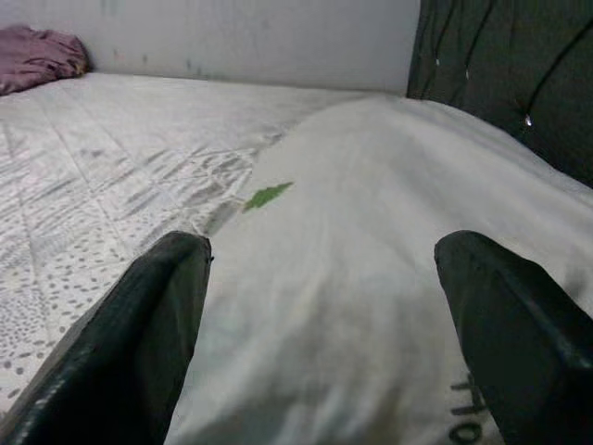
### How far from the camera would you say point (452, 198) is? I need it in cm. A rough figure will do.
Approx. 25 centimeters

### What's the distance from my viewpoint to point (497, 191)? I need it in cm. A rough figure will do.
Approx. 25 centimeters

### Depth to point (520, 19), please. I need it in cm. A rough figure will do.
Approx. 47 centimeters

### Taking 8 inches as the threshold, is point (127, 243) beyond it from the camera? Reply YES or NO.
YES

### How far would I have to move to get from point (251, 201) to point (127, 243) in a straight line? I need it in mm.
Approx. 240 millimeters

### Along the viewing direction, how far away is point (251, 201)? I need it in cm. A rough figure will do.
Approx. 33 centimeters

